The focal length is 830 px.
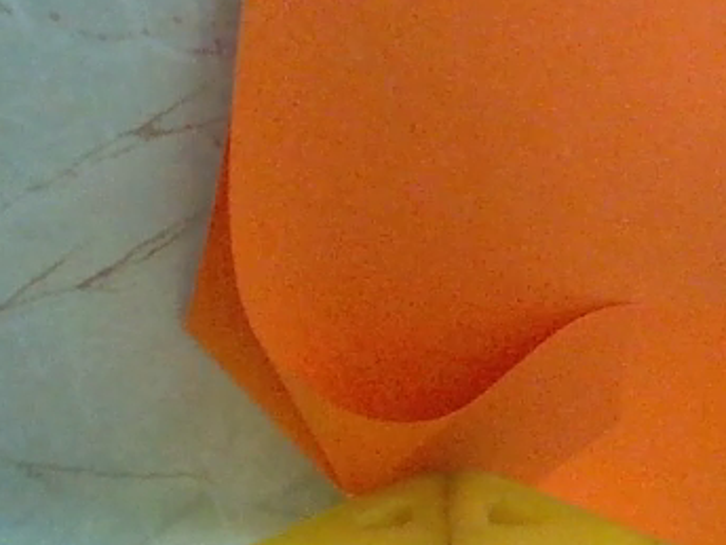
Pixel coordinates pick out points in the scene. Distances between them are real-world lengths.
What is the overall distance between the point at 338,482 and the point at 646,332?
4.1cm

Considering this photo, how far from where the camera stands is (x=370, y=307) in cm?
7.5

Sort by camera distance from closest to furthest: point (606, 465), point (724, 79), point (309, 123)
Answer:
point (309, 123), point (724, 79), point (606, 465)

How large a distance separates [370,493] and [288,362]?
20 millimetres

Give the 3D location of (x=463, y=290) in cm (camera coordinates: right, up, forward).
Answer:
(1.0, -0.2, 8.0)

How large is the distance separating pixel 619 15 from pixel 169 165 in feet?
0.139

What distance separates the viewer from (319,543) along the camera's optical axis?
0.249ft

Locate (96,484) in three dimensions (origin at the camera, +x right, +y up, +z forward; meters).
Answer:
(-0.022, -0.018, 0.074)

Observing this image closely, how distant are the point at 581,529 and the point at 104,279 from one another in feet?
0.153

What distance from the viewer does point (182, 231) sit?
0.065m

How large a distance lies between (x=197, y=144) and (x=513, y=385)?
1.79 inches

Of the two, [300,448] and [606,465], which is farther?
[606,465]

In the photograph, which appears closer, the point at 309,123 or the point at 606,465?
the point at 309,123

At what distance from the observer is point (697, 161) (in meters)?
0.088

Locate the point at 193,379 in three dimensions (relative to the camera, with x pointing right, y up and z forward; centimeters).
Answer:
(-1.4, -0.9, 7.3)

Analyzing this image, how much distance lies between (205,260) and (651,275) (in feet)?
0.172

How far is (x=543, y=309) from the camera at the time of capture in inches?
3.43

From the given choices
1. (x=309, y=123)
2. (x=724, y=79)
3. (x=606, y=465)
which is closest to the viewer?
(x=309, y=123)

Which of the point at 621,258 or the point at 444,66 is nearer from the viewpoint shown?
the point at 444,66

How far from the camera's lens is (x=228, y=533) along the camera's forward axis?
3.28 inches

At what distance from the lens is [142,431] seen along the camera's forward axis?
0.073 m

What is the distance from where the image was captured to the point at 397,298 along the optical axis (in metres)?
0.076

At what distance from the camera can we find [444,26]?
2.56 inches
